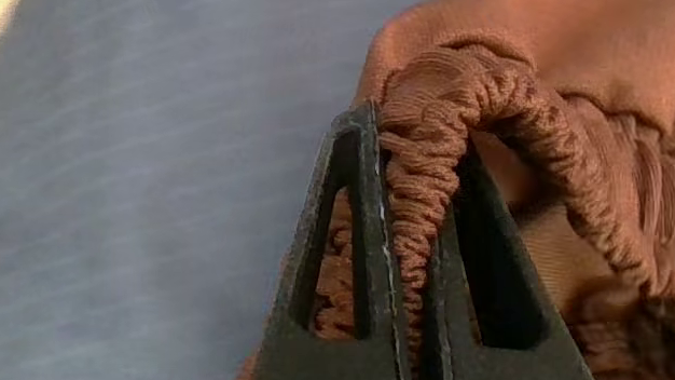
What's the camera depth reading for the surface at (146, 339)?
Estimated at 6.8 inches.
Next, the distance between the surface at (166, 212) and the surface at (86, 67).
About 1.8 inches, straight-line.
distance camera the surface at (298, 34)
Close to 7.4 inches.
